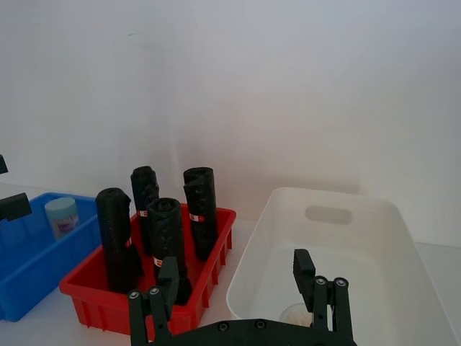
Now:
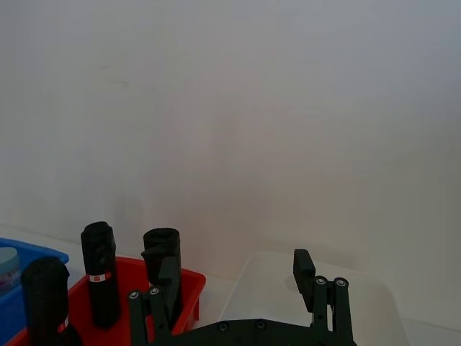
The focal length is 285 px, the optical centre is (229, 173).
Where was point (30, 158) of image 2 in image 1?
[70, 126]
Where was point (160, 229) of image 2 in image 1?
[197, 168]
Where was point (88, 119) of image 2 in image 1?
[120, 84]
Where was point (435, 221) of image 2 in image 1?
[435, 151]
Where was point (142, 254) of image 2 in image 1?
[184, 187]
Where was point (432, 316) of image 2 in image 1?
[434, 237]
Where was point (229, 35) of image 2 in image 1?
out of view
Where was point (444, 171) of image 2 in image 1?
[442, 104]
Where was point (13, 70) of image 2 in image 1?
[50, 45]
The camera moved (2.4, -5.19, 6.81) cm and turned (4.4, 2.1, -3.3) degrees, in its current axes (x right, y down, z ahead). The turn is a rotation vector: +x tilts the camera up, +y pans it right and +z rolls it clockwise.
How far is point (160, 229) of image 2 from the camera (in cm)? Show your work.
In image 1: (197, 168)
Lens distortion: small
Corrected for the turn = (197, 168) rotated by (-4.4, -2.1, 3.3) degrees = (186, 188)
Shift in y = 188 - 229 = -41 px
Pixels from centre = 188 - 173 = 15 px
Depth = (focal length · move down - pixels from centre · move ahead) / shift = (285 · (-5.19) - 15 · 6.81) / (-41) = (-1479.15 - 102.15) / (-41) = -1581.3 / (-41) = 38.6 cm
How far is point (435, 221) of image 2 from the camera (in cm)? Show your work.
In image 1: (435, 151)
Lens distortion: small
Corrected for the turn = (435, 151) rotated by (-4.4, -2.1, 3.3) degrees = (420, 184)
Shift in y = 184 - 221 = -37 px
Pixels from centre = 184 - 173 = 11 px
Depth = (focal length · move down - pixels from centre · move ahead) / shift = (285 · (-5.19) - 11 · 6.81) / (-37) = (-1479.15 - 74.91) / (-37) = -1554.06 / (-37) = 42.0 cm
